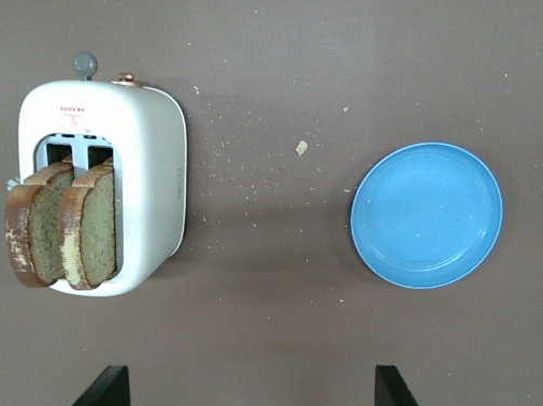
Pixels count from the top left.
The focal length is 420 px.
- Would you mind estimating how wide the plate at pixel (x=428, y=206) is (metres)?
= 0.197
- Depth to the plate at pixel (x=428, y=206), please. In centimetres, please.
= 56.2
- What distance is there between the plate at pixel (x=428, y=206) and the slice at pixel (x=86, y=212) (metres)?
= 0.421
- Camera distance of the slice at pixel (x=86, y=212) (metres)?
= 0.355
